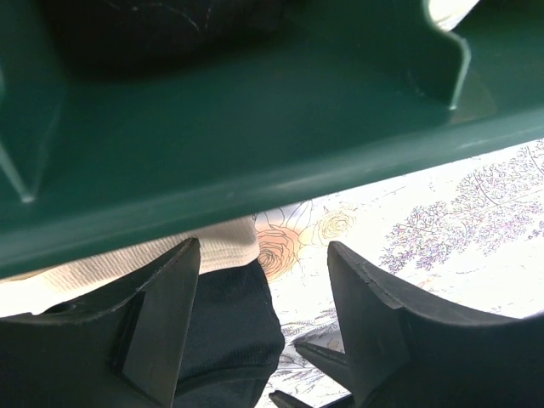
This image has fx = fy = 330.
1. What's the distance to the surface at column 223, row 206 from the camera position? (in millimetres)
The camera is 43 mm from the surface at column 223, row 206.
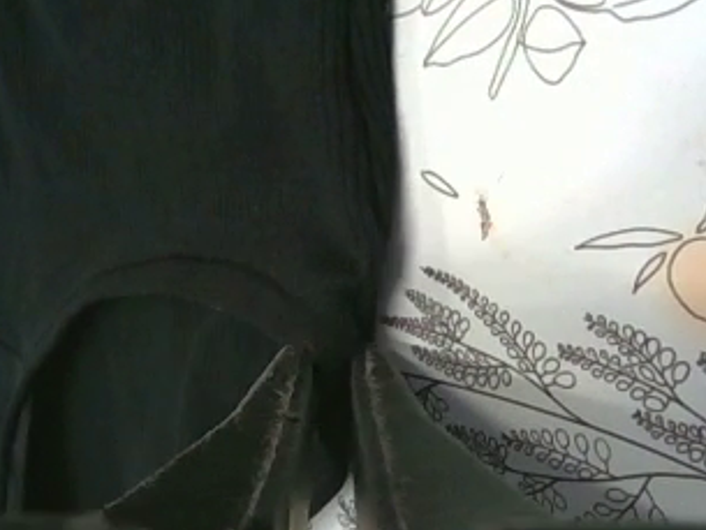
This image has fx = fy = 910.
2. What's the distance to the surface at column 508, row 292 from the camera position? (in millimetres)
The camera is 130 mm from the surface at column 508, row 292.
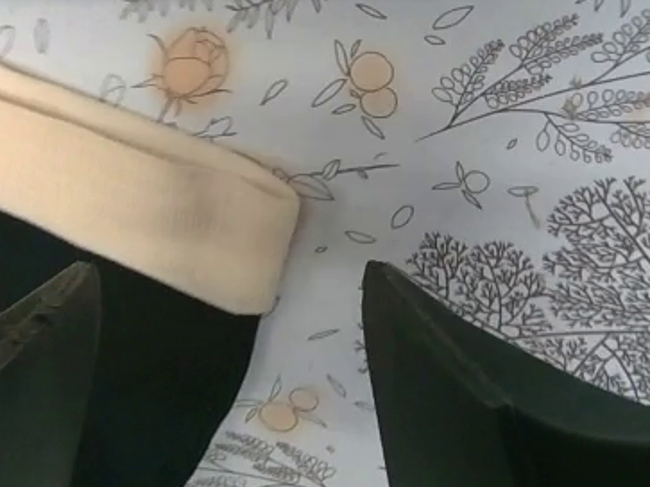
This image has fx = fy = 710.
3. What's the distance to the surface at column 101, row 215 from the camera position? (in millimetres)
The camera is 194 mm from the surface at column 101, row 215.
